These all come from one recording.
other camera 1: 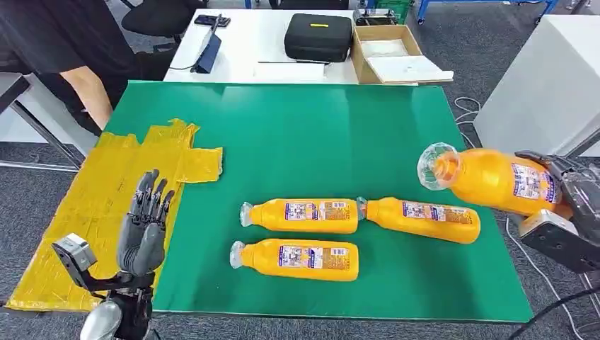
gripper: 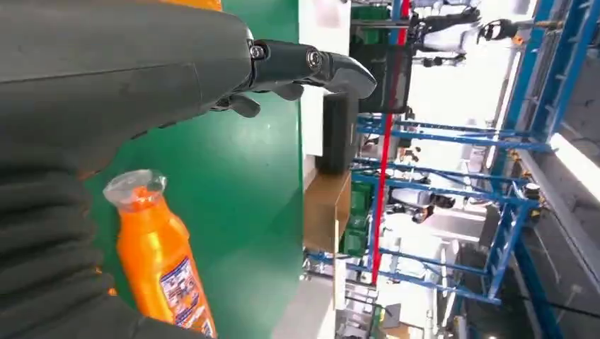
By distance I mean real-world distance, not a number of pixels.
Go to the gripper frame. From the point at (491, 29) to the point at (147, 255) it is 3.04m.
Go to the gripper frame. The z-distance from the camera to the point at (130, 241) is 0.35m.
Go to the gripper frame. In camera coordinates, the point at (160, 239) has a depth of 0.37m.
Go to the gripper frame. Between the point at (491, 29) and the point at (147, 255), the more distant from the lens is the point at (491, 29).
